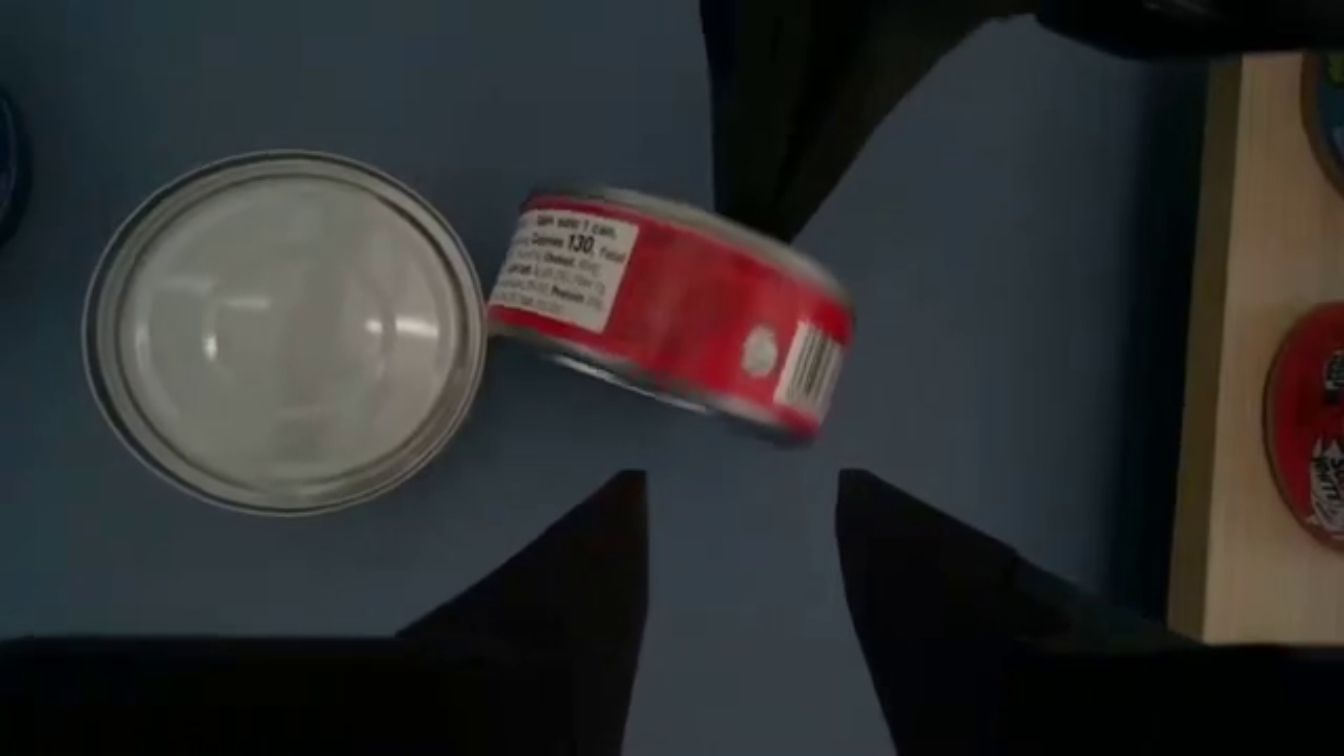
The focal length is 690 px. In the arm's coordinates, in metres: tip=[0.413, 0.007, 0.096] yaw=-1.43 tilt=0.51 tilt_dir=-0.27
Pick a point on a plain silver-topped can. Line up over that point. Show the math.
Plain silver-topped can: at (286, 311)
Where the gripper would land: (641, 477)
Offset right in the picture ≈ -0.089 m
Offset up in the picture ≈ 0.040 m
Picture right, in the arm's axes = (cos(yaw), sin(yaw)) = (cos(-1.43), sin(-1.43)) = (0.140, -0.990)
Picture up, in the arm's axes = (-sin(yaw), cos(yaw)) = (0.990, 0.140)
Move = offset right × picture right + offset up × picture up = -0.089 × (0.140, -0.990) + 0.040 × (0.990, 0.140) = (0.027, 0.094) m
New position = tip + move = (0.413, 0.007) + (0.027, 0.094) = (0.440, 0.101) m
Distance to move = √(0.027² + 0.094²) = 0.098 m
Lined up before moving (within 0.02 m)? 0.098 ≥ 0.02, so no
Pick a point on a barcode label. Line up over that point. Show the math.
Barcode label: at (809, 374)
Where the gripper would land: (641, 477)
Offset right in the picture ≈ 0.014 m
Offset up in the picture ≈ 0.021 m
Picture right, in the arm's axes = (cos(yaw), sin(yaw)) = (cos(-1.43), sin(-1.43)) = (0.140, -0.990)
Picture up, in the arm's axes = (-sin(yaw), cos(yaw)) = (0.990, 0.140)
Move = offset right × picture right + offset up × picture up = 0.014 × (0.140, -0.990) + 0.021 × (0.990, 0.140) = (0.023, -0.011) m
New position = tip + move = (0.413, 0.007) + (0.023, -0.011) = (0.436, -0.004) m
Distance to move = √(0.023² + (-0.011)²) = 0.025 m
Lined up before moving (within 0.02 m)? 0.025 ≥ 0.02, so no
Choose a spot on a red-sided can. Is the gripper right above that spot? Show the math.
Red-sided can: at (679, 305)
Where the gripper would land: (641, 477)
Offset right in the picture ≈ -0.010 m (as if seen from straight overhead; perspective puts the point's pixel right of the landing spot)
Offset up in the picture ≈ 0.032 m
Picture right, in the arm's axes = (cos(yaw), sin(yaw)) = (cos(-1.43), sin(-1.43)) = (0.140, -0.990)
Picture up, in the arm's axes = (-sin(yaw), cos(yaw)) = (0.990, 0.140)
Move = offset right × picture right + offset up × picture up = -0.010 × (0.140, -0.990) + 0.032 × (0.990, 0.140) = (0.030, 0.014) m
New position = tip + move = (0.413, 0.007) + (0.030, 0.014) = (0.443, 0.021) m
Distance to move = √(0.030² + 0.014²) = 0.033 m
Lined up (within 0.02 m)? 0.033 ≥ 0.02, so no
